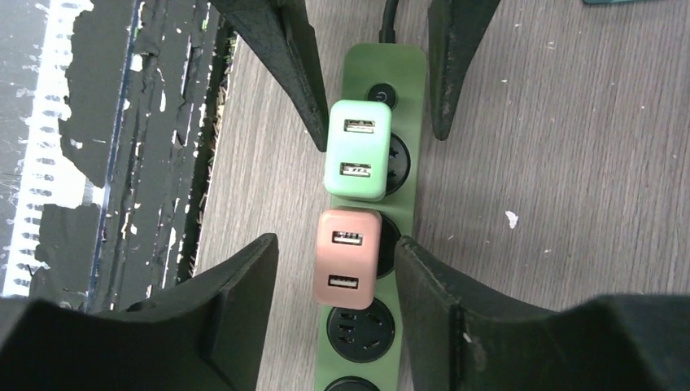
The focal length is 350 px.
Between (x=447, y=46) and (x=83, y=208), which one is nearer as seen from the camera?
(x=447, y=46)

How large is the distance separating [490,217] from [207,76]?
0.660ft

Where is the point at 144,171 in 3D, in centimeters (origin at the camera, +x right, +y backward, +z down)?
(-13.3, -23.6, -1.9)

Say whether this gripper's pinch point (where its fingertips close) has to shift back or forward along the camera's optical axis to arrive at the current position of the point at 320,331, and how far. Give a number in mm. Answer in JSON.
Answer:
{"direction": "forward", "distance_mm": 42}

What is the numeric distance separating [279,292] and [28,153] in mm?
203

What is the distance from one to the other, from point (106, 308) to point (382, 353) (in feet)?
0.619

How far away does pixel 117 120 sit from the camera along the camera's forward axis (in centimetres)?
23.6

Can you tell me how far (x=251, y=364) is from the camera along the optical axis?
0.110 meters

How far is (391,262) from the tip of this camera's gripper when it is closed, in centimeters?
5.0

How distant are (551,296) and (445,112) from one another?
13.4 centimetres

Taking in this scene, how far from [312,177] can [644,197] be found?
19.4 centimetres

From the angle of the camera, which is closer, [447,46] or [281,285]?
[447,46]

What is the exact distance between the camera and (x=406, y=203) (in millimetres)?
188

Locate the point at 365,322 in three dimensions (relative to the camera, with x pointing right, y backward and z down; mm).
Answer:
(13, -186, 65)

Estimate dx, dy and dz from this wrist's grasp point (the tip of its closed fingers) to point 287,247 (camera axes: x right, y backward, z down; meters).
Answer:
(-0.031, -0.075, 0.012)

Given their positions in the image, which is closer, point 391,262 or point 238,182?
point 391,262

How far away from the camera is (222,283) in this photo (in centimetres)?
9.1

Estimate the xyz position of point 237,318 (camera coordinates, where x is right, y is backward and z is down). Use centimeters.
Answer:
(-2.8, -9.4, 3.2)

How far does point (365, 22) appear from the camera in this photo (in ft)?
0.724

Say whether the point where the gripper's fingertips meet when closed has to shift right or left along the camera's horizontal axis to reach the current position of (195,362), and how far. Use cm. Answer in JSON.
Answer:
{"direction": "left", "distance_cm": 2.5}

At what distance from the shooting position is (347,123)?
0.144 metres

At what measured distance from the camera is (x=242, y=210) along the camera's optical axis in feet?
0.749

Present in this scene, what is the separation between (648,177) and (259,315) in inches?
8.88

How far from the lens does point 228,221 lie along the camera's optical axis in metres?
0.229

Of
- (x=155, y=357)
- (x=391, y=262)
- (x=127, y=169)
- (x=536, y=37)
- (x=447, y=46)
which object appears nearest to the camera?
(x=155, y=357)

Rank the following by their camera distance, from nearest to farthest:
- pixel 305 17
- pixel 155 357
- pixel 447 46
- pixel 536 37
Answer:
pixel 155 357
pixel 447 46
pixel 305 17
pixel 536 37

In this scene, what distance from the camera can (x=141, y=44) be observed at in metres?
0.236
